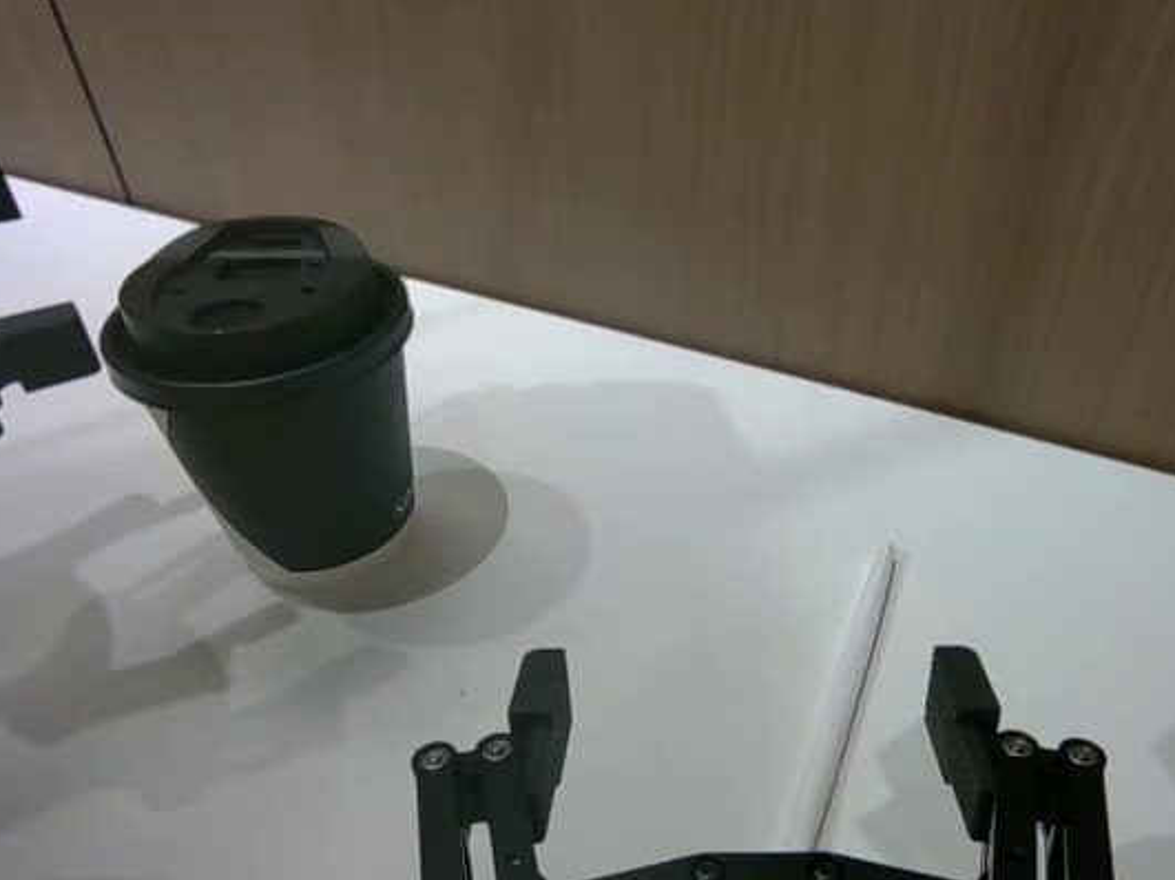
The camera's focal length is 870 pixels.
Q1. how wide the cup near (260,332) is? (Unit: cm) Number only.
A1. 8.5

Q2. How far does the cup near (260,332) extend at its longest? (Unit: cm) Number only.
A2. 12.0

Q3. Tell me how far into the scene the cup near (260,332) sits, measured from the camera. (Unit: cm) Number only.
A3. 24.1

